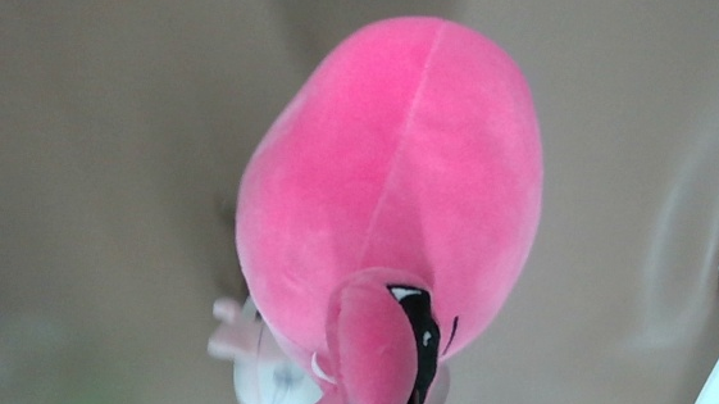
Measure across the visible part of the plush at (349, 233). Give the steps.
Real span: about 11.0 cm
Edge pixels: (246, 167), (488, 321)
Apparent span = sqrt((488 - 246)^2 + (321 - 167)^2) = 287 px
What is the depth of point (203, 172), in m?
0.486
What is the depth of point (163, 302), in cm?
58.4
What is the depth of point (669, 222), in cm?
50.9
